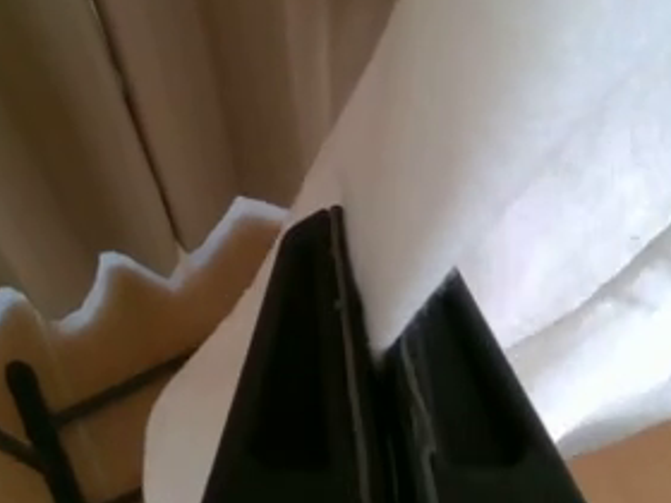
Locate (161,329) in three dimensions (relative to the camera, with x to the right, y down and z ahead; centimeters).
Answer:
(-29.8, 13.2, 130.7)

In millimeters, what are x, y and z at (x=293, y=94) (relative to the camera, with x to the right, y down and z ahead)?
(-65, -231, 1156)

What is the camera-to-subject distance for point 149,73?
0.981 m

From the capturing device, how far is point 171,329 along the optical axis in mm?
1307

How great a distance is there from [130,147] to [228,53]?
18.5 cm

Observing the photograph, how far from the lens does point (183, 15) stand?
0.945 m

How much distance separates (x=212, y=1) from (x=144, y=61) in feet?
0.368

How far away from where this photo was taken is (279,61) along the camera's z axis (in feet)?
3.539

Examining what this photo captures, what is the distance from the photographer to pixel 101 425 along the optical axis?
1.231 metres

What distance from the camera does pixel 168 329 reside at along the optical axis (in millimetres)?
1307

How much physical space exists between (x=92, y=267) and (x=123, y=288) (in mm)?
76

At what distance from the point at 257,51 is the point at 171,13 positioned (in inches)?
6.33

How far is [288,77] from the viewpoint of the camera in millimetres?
1117

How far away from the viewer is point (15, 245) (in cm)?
108.2

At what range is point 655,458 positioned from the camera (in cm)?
120.7

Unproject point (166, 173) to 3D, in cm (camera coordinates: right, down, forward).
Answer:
(-25.6, -11.7, 116.2)
